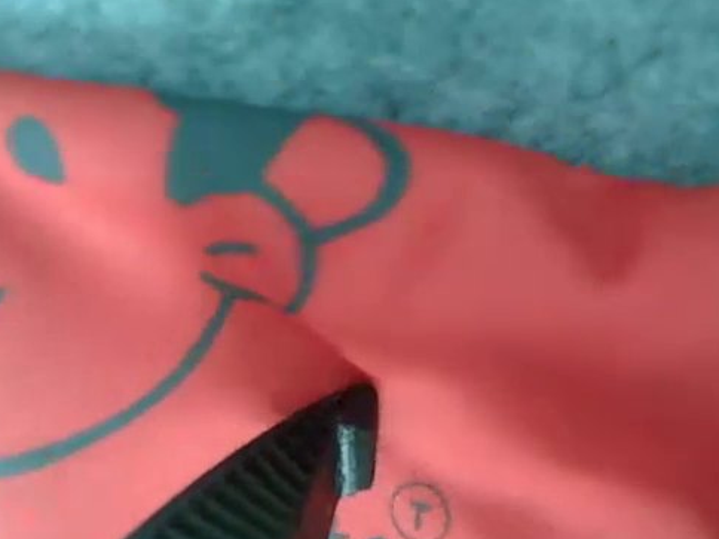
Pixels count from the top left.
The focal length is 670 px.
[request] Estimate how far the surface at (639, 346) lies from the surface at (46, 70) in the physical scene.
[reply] 0.11 m
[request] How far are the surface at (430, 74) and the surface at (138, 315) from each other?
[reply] 0.07 m
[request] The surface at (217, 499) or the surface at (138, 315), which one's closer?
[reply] The surface at (217, 499)
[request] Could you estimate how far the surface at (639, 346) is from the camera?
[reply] 0.12 m
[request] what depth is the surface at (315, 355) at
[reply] 0.13 m
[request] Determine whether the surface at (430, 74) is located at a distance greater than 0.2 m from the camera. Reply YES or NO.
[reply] NO
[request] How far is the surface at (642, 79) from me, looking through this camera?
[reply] 0.11 m
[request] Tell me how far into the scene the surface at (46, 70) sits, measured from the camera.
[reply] 0.12 m
